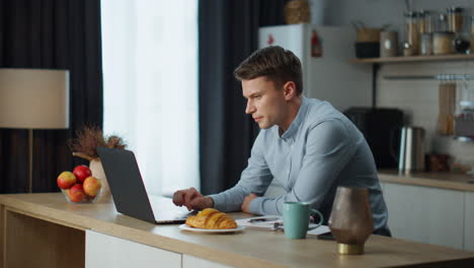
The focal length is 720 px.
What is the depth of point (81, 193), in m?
2.896
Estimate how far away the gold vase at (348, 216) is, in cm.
181.1
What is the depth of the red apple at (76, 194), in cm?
287.7
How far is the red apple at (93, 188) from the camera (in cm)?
290.0
